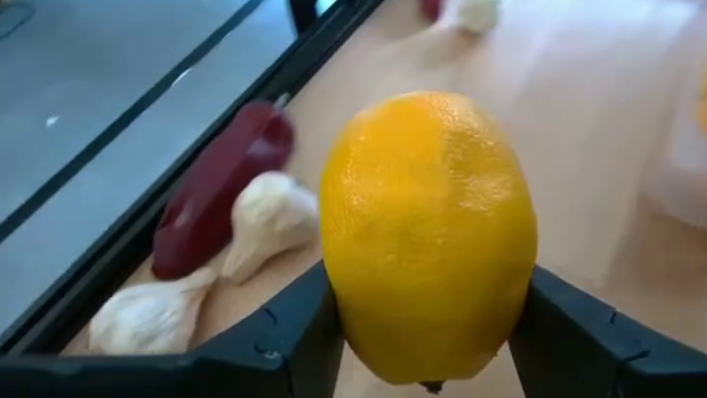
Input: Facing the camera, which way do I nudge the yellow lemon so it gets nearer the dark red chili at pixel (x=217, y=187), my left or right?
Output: right
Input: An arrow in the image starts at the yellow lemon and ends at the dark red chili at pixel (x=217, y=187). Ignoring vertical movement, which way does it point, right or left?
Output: left
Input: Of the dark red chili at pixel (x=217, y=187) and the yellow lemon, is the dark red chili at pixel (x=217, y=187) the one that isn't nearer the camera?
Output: yes
